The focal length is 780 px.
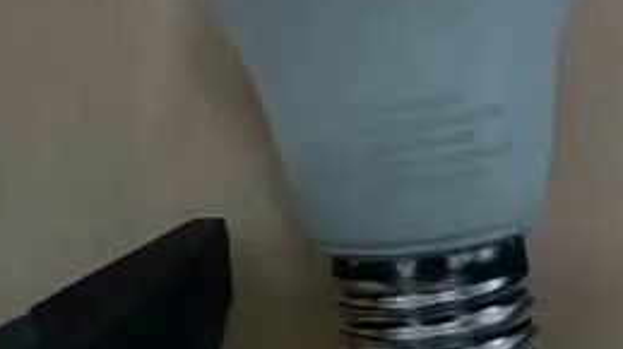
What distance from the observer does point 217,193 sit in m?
0.114

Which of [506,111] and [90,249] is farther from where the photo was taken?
[90,249]

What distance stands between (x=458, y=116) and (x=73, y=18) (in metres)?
0.065

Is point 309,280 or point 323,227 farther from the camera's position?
point 309,280

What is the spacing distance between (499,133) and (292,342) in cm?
4.6

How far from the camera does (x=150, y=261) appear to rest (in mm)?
93

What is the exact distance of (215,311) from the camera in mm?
103

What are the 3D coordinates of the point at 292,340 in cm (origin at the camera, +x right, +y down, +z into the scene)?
(-0.2, 2.3, 11.1)

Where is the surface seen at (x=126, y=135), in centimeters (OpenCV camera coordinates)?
(-2.6, -0.6, 11.5)

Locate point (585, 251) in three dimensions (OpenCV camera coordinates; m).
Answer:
(0.041, 0.011, 0.115)

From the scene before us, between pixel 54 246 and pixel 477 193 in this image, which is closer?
pixel 477 193

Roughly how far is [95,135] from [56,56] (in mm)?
13

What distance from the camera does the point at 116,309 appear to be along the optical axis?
8.0 cm

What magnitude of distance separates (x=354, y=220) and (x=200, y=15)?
49mm

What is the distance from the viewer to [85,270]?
0.111m

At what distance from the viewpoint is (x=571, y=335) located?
0.371 ft

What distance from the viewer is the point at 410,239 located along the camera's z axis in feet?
0.274

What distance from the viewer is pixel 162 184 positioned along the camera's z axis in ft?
0.373

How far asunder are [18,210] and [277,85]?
0.154ft

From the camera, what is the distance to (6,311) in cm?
10.9
